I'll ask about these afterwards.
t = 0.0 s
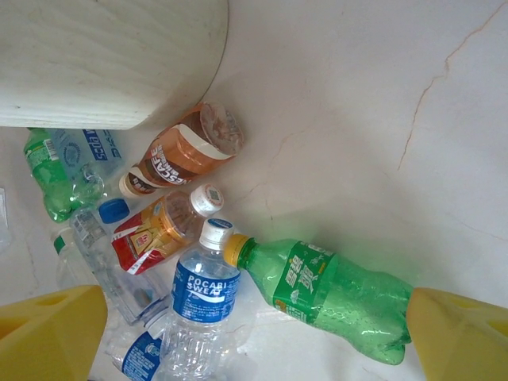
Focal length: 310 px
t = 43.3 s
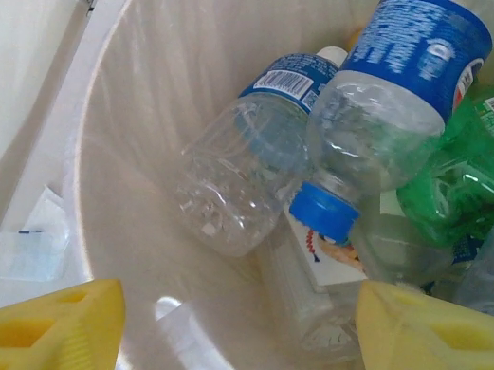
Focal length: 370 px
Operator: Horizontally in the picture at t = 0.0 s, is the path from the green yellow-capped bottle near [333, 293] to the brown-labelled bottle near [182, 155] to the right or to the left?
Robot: left
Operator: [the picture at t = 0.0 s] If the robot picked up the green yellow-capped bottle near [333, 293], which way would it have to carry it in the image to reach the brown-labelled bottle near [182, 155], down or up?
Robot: up
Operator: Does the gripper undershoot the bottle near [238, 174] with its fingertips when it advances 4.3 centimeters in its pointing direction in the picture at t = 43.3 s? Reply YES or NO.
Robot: YES
